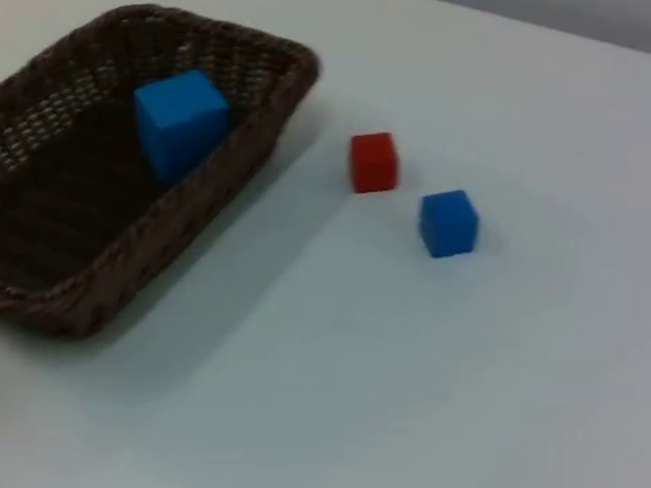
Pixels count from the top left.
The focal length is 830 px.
- What width must the gripper clear to close on the small red block at [372, 151], in centimetres?
- Something like 3.2 cm.
- Could you tell me the width of the small blue block at [448, 217], in centimetres?
- Probably around 3.8 cm.
- Work out how far the small blue cube at [182, 118] is from the camera's viewpoint. [centimetres]
- That's 54.9 cm.
